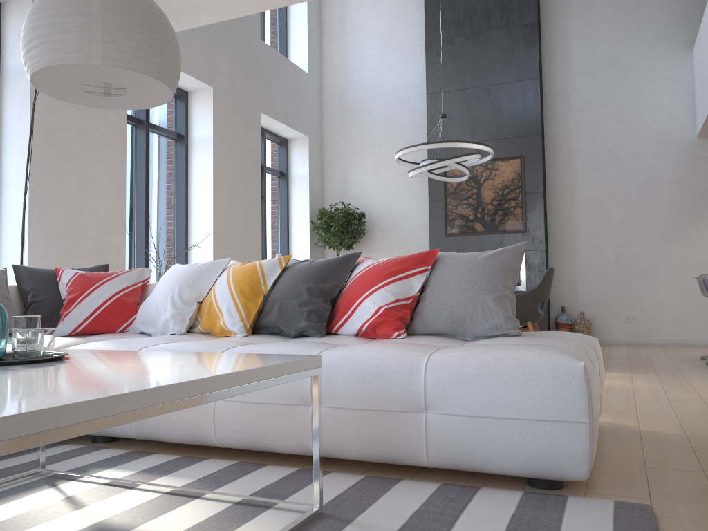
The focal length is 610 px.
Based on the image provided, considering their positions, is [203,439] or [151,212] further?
[151,212]

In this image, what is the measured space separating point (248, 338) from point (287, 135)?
6.40m

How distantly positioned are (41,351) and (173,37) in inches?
55.4

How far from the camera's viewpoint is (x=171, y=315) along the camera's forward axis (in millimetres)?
3105

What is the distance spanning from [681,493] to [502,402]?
0.60 meters

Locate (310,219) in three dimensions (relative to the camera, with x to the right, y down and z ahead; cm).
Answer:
(-64, -67, 890)

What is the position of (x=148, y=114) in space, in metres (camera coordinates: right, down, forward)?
(-2.13, -1.57, 6.37)

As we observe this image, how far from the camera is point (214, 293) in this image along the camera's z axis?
312 centimetres

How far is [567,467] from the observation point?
71.2 inches

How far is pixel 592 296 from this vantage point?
25.4 ft

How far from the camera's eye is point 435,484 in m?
1.95

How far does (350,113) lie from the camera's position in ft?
30.2

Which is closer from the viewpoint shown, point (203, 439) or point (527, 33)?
point (203, 439)

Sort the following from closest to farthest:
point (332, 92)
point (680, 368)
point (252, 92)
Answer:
point (680, 368), point (252, 92), point (332, 92)

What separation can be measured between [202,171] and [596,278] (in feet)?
16.3

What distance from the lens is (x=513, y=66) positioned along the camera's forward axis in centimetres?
795

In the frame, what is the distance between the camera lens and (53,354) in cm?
172

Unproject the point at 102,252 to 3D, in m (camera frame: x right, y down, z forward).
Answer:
(-2.17, -0.12, 5.29)

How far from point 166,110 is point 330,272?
470cm

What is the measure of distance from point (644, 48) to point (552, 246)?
8.79ft

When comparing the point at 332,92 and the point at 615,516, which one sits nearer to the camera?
the point at 615,516

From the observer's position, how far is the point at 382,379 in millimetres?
2041

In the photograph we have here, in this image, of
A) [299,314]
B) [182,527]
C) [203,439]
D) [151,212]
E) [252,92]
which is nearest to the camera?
[182,527]
